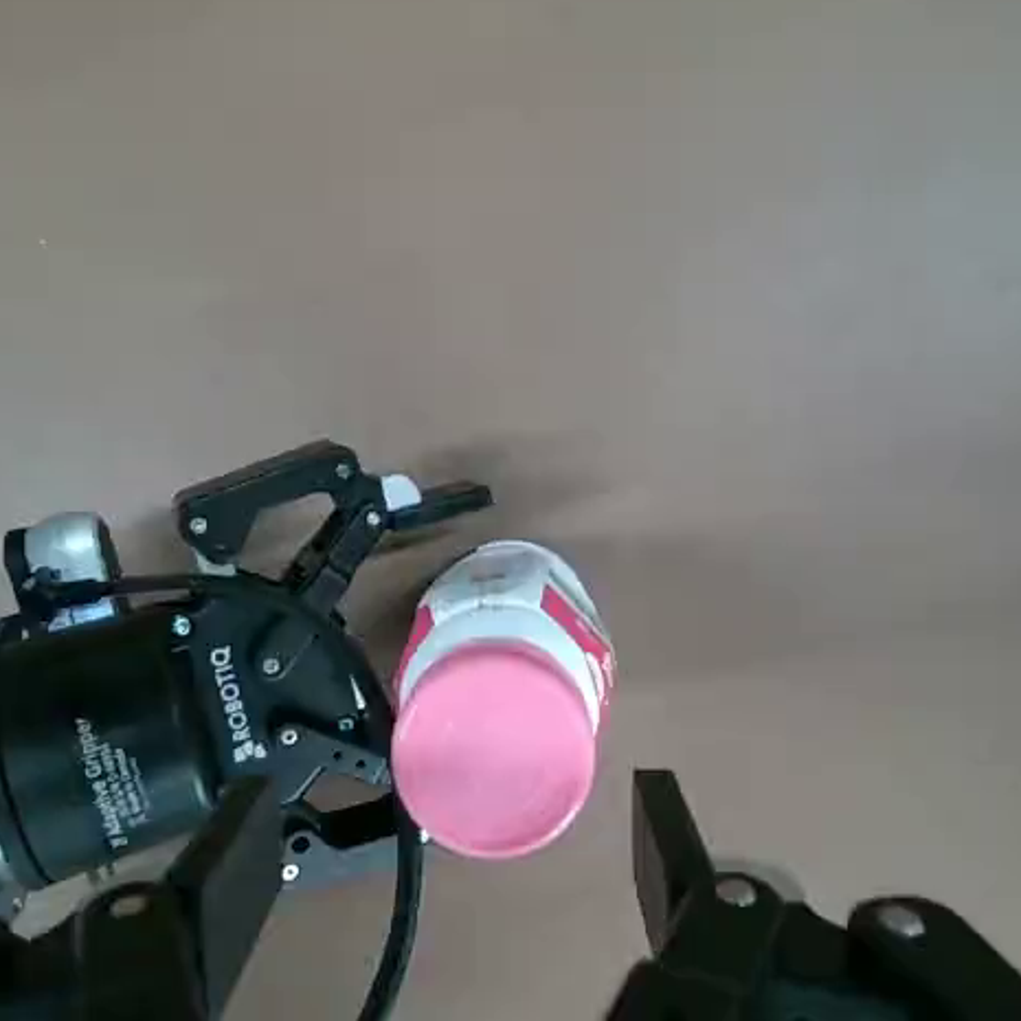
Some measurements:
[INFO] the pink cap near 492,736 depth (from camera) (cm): 15.8
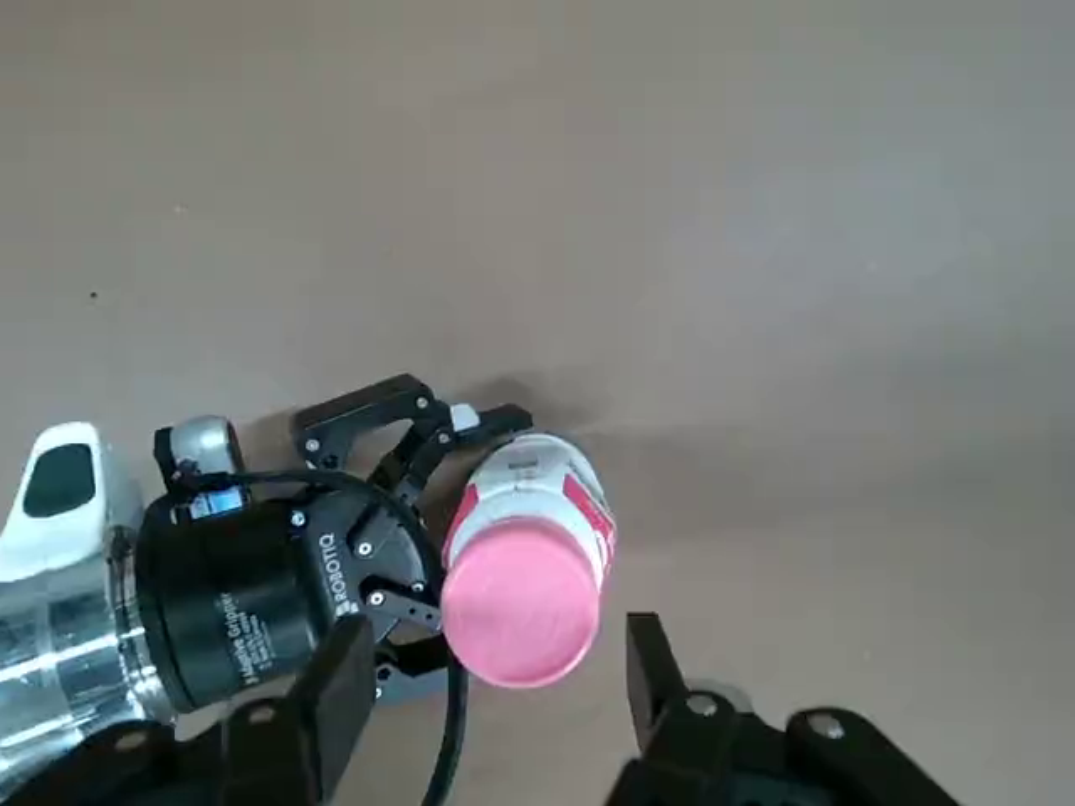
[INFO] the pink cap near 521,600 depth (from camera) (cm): 15.9
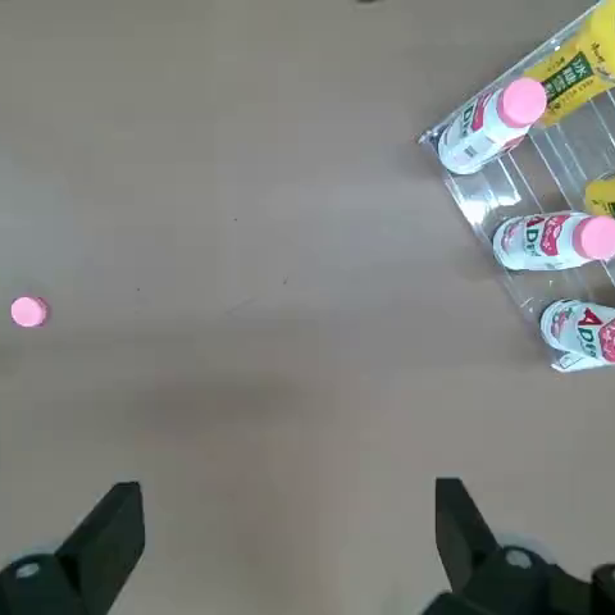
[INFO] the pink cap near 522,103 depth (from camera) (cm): 43.0
